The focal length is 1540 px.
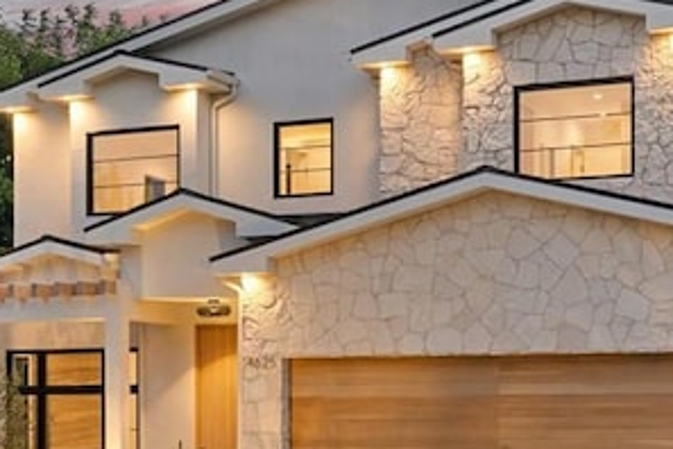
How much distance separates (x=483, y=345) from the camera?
1650 centimetres

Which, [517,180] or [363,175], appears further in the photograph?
[363,175]

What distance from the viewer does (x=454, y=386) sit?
664 inches

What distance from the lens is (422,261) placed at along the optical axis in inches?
662

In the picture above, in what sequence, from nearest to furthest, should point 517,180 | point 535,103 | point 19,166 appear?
point 517,180
point 535,103
point 19,166

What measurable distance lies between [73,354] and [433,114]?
5.92 m

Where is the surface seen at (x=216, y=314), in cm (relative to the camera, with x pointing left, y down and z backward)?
(153, 114, -1956)

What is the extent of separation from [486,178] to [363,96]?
4869 mm

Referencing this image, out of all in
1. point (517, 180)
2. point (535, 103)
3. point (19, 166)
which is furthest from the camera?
point (19, 166)

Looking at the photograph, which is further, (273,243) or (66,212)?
(66,212)

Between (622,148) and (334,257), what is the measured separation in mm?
3901

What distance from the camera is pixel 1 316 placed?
1886 centimetres

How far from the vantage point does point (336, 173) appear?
2075cm

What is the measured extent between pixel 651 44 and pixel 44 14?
114 feet

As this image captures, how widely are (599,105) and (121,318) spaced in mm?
6316

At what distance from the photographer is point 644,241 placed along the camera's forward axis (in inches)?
626

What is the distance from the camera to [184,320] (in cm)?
1988

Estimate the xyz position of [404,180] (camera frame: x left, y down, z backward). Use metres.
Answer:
(-0.87, -0.56, -19.72)

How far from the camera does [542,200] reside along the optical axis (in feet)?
53.0

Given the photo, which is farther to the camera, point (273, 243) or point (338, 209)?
point (338, 209)

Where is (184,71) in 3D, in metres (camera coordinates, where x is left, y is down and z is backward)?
(2.08, -2.09, -21.27)

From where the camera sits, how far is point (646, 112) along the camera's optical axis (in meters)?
18.3

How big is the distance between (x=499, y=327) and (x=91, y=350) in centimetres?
674
